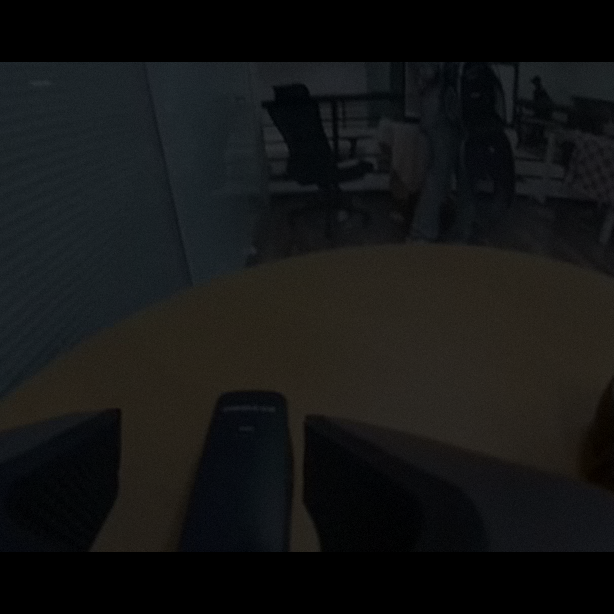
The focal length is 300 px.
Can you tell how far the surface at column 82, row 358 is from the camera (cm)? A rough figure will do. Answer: 28
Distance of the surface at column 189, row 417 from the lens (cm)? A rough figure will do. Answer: 25
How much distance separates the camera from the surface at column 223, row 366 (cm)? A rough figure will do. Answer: 30
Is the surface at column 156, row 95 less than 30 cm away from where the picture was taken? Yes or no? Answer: no
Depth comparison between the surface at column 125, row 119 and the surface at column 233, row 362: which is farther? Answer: surface at column 125, row 119
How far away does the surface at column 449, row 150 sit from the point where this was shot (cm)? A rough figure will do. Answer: 154
